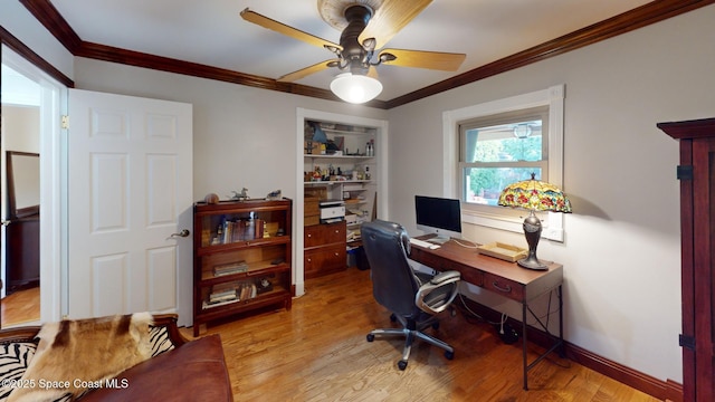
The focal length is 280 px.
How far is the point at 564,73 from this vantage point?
6.75ft

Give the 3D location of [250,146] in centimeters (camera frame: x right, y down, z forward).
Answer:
(-109, -56, 287)

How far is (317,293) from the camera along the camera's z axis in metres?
3.23

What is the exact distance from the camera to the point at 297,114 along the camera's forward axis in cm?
312

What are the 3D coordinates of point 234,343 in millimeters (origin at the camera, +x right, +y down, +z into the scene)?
(-1004, 1159, 2281)

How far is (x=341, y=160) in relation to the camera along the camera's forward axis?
4.19 m

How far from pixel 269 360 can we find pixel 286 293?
798 mm

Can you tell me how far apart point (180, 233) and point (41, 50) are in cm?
145

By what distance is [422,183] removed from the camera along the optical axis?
3.31 metres

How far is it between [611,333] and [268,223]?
2.93 metres

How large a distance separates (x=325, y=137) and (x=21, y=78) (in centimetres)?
284

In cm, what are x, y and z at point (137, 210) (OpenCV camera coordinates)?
(-178, 8, 227)

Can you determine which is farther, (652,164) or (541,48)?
(541,48)

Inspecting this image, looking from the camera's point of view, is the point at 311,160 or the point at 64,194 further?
the point at 311,160

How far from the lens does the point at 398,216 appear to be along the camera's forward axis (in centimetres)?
372

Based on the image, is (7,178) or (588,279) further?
(7,178)

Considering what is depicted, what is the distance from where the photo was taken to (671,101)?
1.61 meters

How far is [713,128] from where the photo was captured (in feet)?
3.19

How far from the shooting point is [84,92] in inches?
80.6

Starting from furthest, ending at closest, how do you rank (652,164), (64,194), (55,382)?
(64,194)
(652,164)
(55,382)

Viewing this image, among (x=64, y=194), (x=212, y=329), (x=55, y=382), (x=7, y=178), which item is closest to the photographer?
(x=55, y=382)

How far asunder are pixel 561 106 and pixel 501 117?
1.75ft

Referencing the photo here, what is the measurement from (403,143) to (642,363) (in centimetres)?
278
